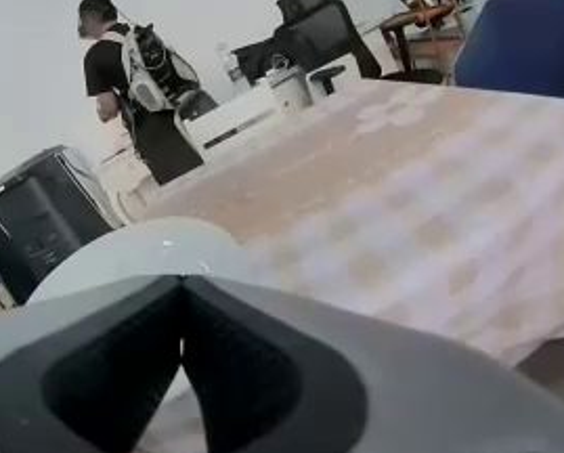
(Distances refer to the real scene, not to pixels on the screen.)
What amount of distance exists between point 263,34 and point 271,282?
6.667 feet

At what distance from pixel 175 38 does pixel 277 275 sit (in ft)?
6.704

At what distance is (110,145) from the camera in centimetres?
203.8

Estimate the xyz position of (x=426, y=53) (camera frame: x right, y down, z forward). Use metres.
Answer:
(0.919, -0.941, 1.722)

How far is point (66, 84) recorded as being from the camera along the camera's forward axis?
1775mm

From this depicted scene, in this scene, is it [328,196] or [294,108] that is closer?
[328,196]

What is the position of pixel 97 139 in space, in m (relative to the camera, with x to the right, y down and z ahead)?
(-1.341, -0.582, 2.005)

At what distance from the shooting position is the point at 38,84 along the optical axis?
1.726 m

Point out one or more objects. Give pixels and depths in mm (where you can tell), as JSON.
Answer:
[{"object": "table", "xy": [432, 187], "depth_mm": 357}, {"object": "plate", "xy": [139, 254]}]

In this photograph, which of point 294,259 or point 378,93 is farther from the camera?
point 378,93

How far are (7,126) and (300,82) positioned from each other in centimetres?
229.0

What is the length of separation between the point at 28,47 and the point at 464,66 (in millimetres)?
2640

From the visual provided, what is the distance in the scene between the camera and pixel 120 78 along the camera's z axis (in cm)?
112.1

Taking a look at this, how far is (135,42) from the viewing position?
3.450 ft

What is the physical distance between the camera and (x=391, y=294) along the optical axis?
0.930ft

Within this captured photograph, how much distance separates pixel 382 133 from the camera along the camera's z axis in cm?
52.1

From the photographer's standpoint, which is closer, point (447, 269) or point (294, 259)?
point (447, 269)

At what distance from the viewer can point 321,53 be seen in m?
1.601
